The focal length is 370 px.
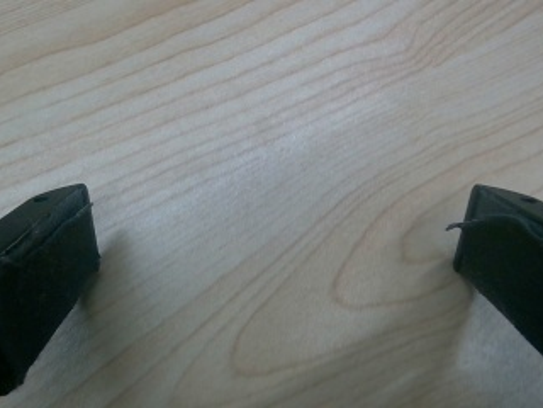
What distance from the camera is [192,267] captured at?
9.6 cm

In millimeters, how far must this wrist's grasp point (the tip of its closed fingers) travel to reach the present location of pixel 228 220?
18

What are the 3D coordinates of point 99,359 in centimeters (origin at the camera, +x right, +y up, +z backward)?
(-4.2, -3.8, -8.6)

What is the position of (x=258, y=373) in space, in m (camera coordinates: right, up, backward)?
(-0.003, -0.040, -0.088)

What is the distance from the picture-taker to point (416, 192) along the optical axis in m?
0.110

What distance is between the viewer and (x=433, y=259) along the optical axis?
0.102 metres

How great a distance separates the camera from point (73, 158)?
10.6 centimetres

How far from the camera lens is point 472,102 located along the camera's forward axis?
12.4 centimetres

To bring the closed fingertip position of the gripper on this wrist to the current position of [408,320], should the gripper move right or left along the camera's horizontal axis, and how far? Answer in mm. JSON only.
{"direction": "right", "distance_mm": 32}

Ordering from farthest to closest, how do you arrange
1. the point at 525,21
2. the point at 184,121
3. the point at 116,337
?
1. the point at 525,21
2. the point at 184,121
3. the point at 116,337

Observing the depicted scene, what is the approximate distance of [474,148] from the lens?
117 mm

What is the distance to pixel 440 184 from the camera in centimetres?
11.1

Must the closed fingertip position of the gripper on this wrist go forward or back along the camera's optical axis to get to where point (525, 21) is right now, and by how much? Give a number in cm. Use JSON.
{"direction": "forward", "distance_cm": 2.9}

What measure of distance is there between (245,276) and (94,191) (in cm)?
5.0

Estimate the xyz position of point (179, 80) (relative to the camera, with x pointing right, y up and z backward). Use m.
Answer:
(-0.031, 0.041, -0.120)

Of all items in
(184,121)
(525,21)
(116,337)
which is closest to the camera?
(116,337)

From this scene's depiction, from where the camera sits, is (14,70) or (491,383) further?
(14,70)

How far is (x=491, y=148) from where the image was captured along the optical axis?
118 mm

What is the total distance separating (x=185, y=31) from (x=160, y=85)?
2.5cm

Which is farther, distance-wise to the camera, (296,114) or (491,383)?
(296,114)

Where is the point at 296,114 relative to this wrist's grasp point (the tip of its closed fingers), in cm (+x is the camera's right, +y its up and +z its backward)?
(0.5, 3.0, -0.6)

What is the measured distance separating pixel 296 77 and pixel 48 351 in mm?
107

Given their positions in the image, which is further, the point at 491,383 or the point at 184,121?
the point at 184,121

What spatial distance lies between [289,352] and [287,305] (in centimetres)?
1.1

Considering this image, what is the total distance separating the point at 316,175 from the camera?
110 millimetres

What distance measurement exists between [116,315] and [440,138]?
10.7 centimetres

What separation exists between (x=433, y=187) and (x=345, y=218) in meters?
0.029
